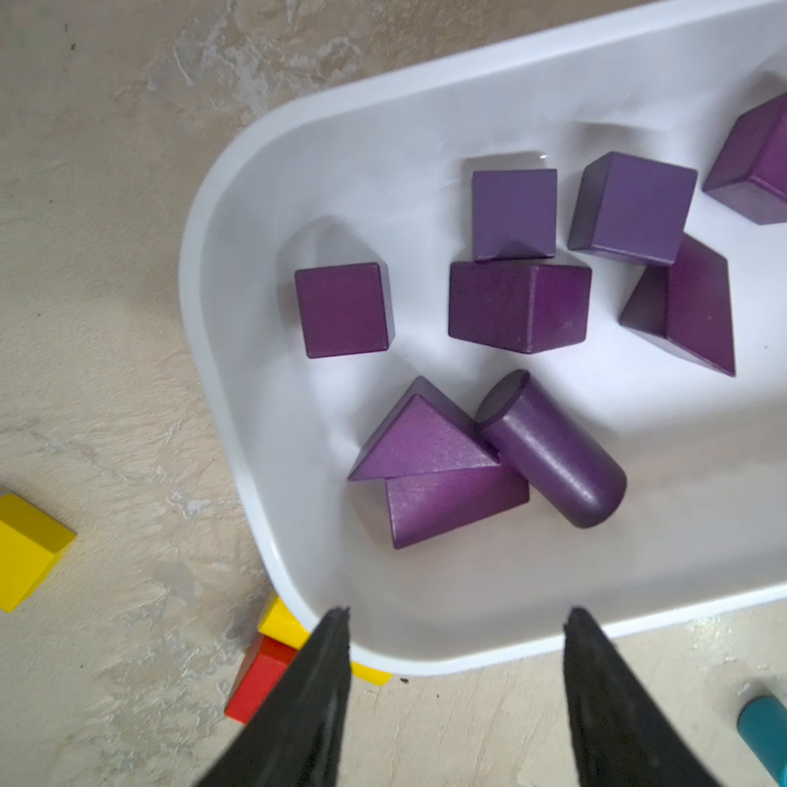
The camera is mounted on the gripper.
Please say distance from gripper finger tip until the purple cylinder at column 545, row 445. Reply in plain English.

It measures 0.080m.

